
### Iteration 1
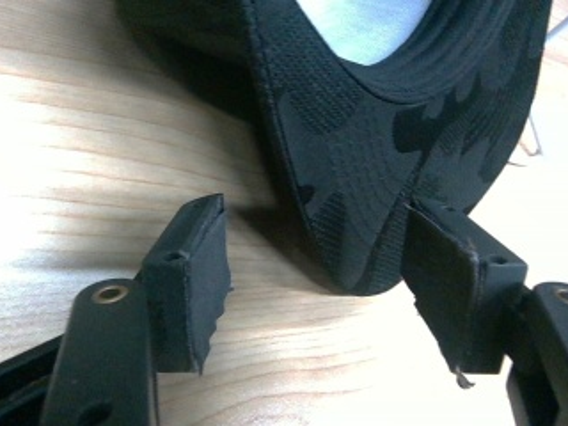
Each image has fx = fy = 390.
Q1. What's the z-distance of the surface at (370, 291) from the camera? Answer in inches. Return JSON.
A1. {"result_in": 5.6}

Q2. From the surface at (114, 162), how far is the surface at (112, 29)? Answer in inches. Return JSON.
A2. {"result_in": 2.5}


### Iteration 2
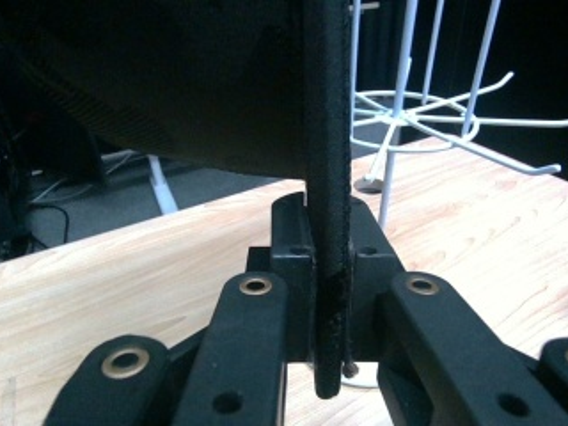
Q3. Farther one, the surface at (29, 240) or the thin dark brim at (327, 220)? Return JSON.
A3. {"result": "surface at (29, 240)"}

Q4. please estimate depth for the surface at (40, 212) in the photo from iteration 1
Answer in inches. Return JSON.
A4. {"result_in": 4.3}

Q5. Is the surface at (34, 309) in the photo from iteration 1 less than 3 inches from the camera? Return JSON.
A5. {"result": false}

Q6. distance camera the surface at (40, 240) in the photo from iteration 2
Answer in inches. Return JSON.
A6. {"result_in": 59.3}

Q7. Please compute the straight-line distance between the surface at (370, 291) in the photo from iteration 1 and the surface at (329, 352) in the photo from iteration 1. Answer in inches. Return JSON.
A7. {"result_in": 1.1}

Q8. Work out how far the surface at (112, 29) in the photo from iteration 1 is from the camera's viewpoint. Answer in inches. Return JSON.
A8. {"result_in": 6.0}

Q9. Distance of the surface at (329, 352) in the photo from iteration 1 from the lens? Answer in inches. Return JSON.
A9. {"result_in": 5.1}

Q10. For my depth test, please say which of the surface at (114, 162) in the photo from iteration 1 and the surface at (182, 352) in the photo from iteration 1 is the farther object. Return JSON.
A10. {"result": "surface at (114, 162) in the photo from iteration 1"}

